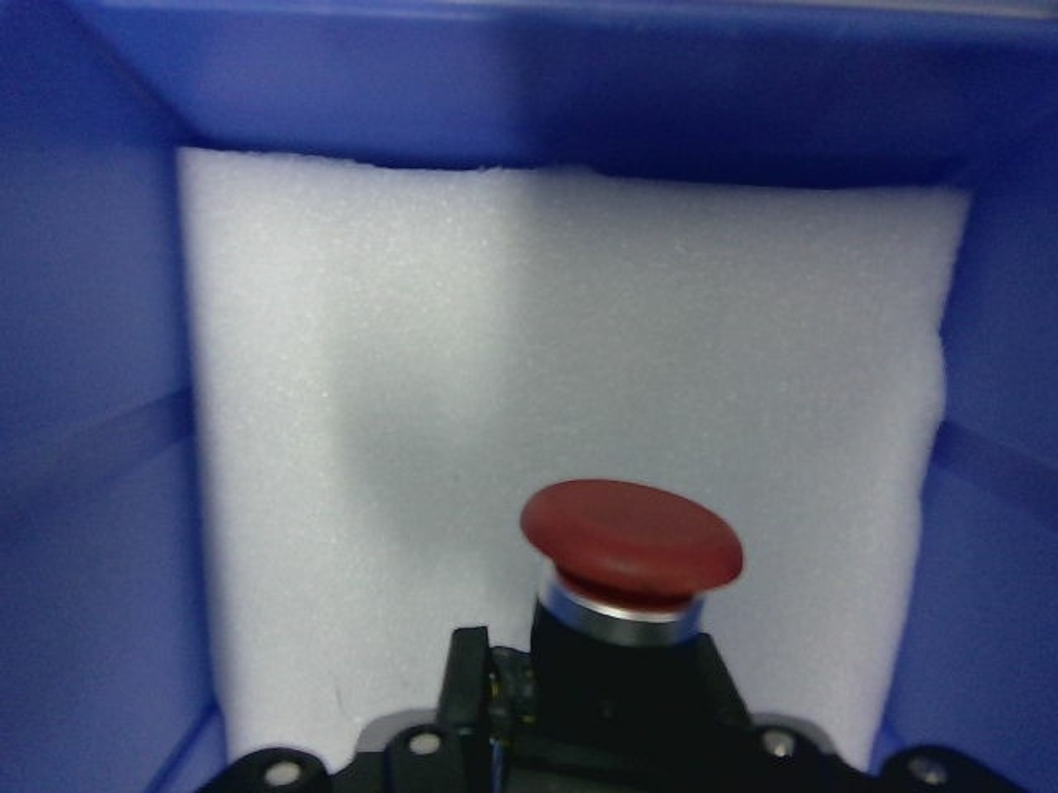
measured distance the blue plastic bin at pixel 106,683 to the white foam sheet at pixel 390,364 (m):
0.087
